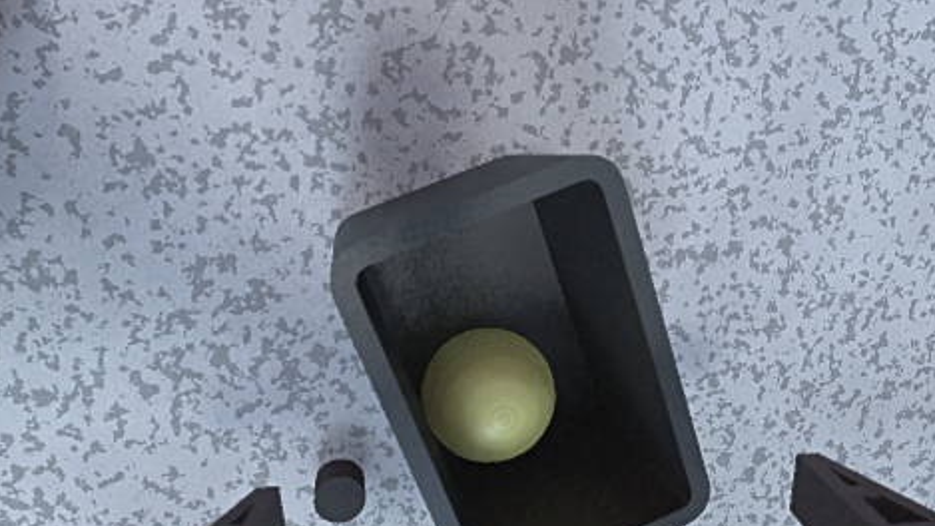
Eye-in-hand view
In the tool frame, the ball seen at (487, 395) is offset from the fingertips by 0.009 m to the left, 0.002 m up and 0.044 m forward.
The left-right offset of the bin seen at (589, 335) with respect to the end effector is 0.025 m to the right.
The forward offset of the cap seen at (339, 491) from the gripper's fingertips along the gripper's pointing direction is 0.062 m.
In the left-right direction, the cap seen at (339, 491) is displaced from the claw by 0.054 m to the left.
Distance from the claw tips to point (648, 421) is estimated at 0.055 m.
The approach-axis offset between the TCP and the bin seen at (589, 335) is 0.074 m.
